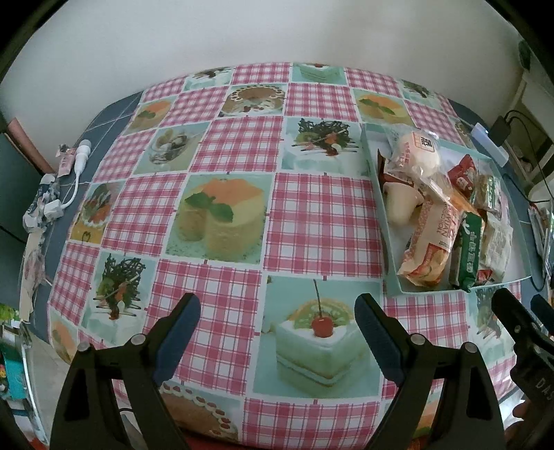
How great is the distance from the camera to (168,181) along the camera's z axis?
27.1 centimetres

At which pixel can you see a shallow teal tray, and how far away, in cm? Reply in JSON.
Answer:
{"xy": [388, 277], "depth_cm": 18.3}

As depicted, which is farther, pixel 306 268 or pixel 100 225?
pixel 100 225

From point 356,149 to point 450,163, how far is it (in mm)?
179

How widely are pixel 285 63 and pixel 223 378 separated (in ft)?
1.856

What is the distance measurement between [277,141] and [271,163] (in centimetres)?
4.5

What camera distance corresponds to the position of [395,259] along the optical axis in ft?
0.661

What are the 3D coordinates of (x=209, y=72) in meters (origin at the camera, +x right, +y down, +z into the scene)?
(-0.158, -0.392, 0.374)

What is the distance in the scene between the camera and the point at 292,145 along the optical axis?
279 mm

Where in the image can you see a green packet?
[469, 253]

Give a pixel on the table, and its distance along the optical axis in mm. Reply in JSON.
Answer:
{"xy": [322, 215], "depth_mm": 231}

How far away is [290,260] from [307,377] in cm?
11.6

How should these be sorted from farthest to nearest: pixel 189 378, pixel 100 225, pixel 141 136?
pixel 141 136
pixel 100 225
pixel 189 378

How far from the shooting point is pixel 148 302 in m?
0.202

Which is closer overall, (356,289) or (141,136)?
(356,289)

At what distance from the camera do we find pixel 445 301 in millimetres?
178

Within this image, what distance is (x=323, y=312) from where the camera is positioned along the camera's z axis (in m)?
0.189

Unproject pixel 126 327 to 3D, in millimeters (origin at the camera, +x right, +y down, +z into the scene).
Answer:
(-174, 105, 188)

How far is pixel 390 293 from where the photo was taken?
180mm

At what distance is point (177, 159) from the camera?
288 millimetres
